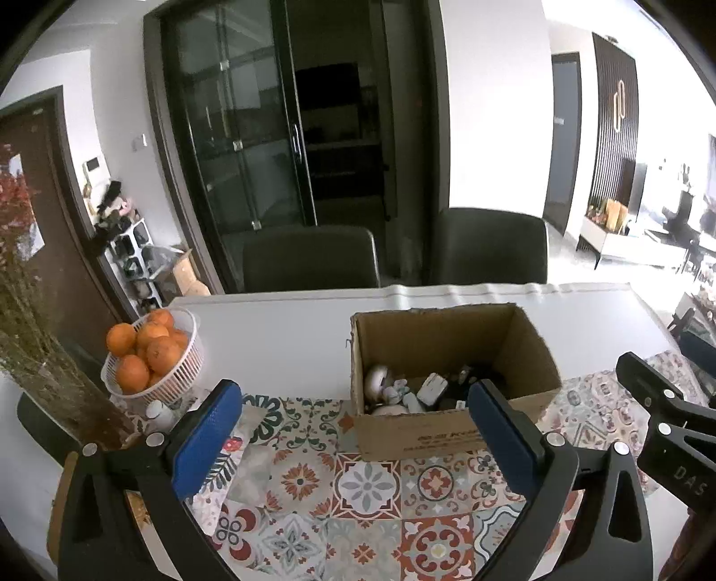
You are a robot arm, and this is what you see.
Locate any table with one point. -> column 278, row 330
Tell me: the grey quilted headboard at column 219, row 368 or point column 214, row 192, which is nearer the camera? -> no grey quilted headboard visible
